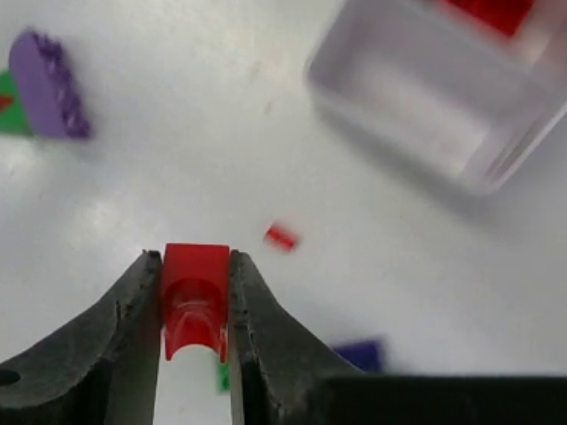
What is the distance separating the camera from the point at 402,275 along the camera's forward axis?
0.330 meters

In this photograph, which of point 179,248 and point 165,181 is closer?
point 179,248

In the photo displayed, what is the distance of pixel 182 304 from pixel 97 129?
0.799 feet

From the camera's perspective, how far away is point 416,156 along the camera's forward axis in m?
0.323

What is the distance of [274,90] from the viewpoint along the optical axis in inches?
12.89

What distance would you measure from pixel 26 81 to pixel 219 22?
0.109 metres

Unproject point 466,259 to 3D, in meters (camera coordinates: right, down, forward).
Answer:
(0.095, 0.024, 0.327)

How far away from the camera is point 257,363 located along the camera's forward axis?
80 millimetres

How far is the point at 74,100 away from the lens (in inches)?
12.66

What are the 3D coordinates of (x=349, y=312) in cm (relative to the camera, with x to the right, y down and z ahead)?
(3.5, 5.4, 33.3)

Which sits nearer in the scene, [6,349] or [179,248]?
[179,248]

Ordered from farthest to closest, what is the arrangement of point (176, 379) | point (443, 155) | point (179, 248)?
point (443, 155)
point (179, 248)
point (176, 379)

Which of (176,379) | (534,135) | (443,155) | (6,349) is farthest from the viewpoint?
(6,349)

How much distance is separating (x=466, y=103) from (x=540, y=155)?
47mm

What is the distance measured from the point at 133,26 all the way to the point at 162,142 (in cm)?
6.8

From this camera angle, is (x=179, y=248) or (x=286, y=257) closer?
(x=179, y=248)

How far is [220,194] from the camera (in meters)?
0.333

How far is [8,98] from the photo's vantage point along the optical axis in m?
0.306

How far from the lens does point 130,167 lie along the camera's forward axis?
335 millimetres

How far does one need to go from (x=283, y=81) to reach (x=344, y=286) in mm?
116

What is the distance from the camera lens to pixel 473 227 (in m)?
0.326

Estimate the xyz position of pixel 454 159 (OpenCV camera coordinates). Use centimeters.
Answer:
(8.7, -2.8, 32.1)

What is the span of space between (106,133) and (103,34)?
57mm
